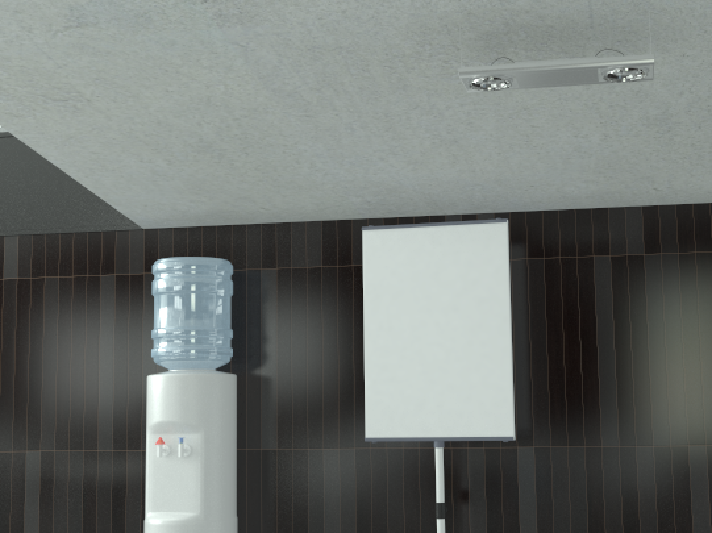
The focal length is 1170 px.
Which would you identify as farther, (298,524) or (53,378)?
(53,378)

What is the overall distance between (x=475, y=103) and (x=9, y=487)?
3215mm

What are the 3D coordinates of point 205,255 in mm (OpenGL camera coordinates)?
(-743, 52, -5832)

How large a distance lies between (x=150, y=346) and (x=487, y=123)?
2258mm

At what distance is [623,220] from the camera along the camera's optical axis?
17.6ft

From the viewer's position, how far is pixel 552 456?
5.32 meters

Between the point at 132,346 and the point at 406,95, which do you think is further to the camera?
the point at 132,346

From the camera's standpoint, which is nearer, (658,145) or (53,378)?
(658,145)

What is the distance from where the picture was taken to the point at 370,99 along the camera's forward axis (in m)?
4.28

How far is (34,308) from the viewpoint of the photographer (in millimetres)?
6009

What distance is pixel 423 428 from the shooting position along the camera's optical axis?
508 centimetres

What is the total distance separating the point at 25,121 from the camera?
4.59m

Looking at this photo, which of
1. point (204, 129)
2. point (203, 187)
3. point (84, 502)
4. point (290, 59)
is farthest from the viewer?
point (84, 502)

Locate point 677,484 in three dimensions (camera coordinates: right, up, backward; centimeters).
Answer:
(144, -98, -518)

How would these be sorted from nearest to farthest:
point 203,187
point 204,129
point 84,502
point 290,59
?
1. point 290,59
2. point 204,129
3. point 203,187
4. point 84,502

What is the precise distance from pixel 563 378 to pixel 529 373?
0.52ft

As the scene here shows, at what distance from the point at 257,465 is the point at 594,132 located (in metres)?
2.33

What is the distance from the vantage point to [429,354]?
511 cm

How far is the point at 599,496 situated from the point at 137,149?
255 cm

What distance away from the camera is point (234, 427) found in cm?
541

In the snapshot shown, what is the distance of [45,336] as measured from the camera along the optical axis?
598 centimetres

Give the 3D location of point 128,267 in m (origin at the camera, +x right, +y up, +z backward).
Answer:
(-1.14, -0.01, -5.92)

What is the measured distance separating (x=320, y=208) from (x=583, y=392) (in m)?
1.50
